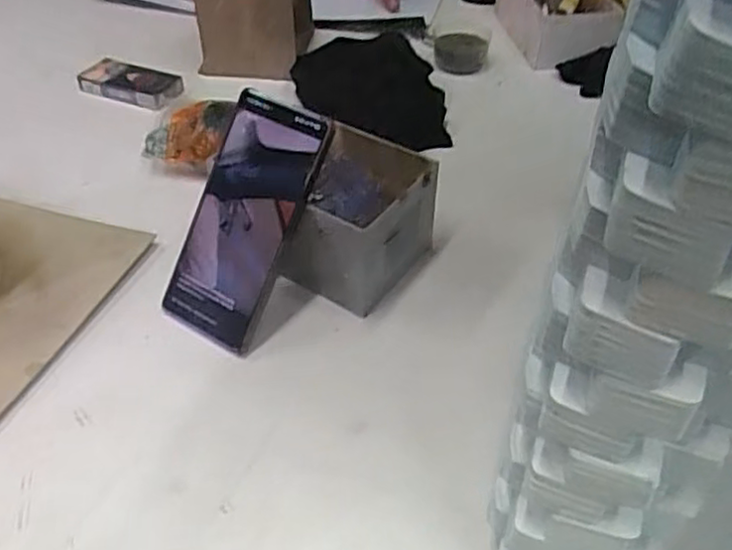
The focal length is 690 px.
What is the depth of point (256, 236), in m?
0.457
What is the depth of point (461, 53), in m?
0.748
